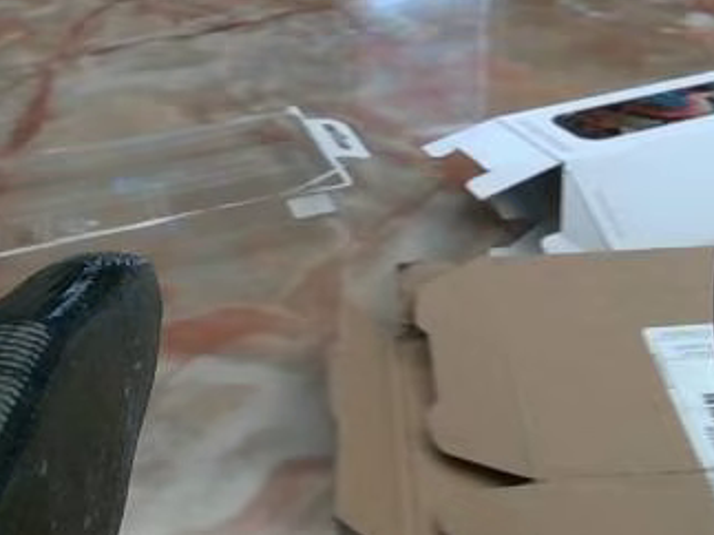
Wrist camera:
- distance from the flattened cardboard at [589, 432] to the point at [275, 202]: 0.208 m
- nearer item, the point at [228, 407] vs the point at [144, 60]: The point at [228, 407]
